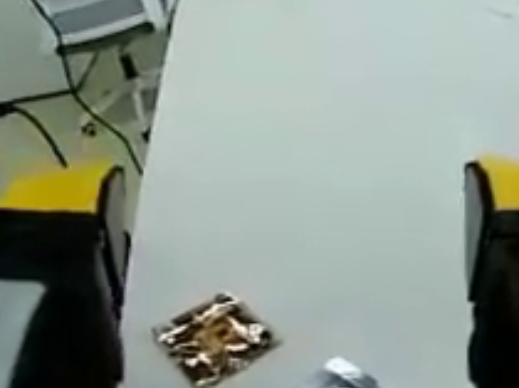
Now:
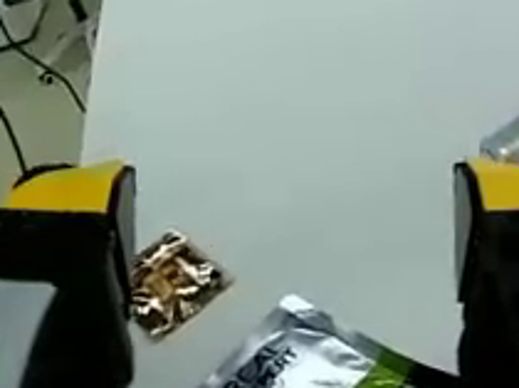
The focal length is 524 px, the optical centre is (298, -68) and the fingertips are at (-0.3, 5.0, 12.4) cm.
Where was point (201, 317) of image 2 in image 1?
[248, 372]
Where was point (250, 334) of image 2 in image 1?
out of view
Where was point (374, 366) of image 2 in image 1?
out of view
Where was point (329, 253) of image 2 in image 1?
[370, 318]
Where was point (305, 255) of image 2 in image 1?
[346, 318]
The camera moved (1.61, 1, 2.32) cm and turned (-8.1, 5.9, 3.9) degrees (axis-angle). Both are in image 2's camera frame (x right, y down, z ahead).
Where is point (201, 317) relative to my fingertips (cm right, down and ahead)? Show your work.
Match in image 1: (248, 372)
Lens distortion: too large to triangulate
Depth by eye ≈ 22.9 cm
Right of the camera ≈ -5.4 cm
Down from the camera ≈ 21.4 cm
From the fingertips = (right, down, depth) - fingertips = (-5.4, 21.4, 22.9) - (-0.3, 5.0, 12.4) = (-5.1, 16.4, 10.5) cm
Between the fingers? no
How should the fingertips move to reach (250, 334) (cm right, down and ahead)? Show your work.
Match in image 1: out of view, so can't triangulate
Depth by eye ≈ 21.4 cm
Right of the camera ≈ -2.5 cm
Down from the camera ≈ 21.1 cm
From the fingertips = (right, down, depth) - fingertips = (-2.5, 21.1, 21.4) - (-0.3, 5.0, 12.4) = (-2.2, 16.1, 9.0) cm
Between the fingers? no
